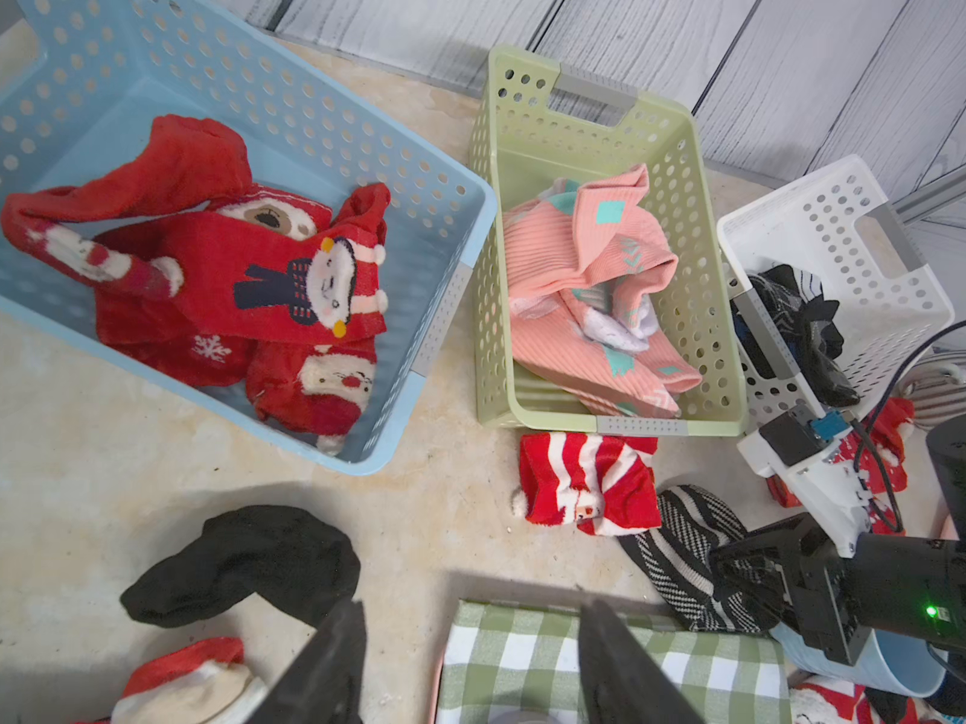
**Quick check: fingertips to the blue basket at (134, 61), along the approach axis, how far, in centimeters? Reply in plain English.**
Looking down the gripper's axis, the fingertips are behind the blue basket at (134, 61) by 30.3 cm.

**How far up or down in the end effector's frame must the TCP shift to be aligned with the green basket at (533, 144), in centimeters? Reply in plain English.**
The up/down move of the end effector in its own frame that lines it up with the green basket at (533, 144) is 10.4 cm up.

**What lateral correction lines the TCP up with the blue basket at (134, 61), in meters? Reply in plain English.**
For the fingers to line up with the blue basket at (134, 61), the hand should shift 0.239 m to the left.

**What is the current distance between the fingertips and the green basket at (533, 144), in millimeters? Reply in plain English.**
From the fingertips, the distance to the green basket at (533, 144) comes to 413 mm.

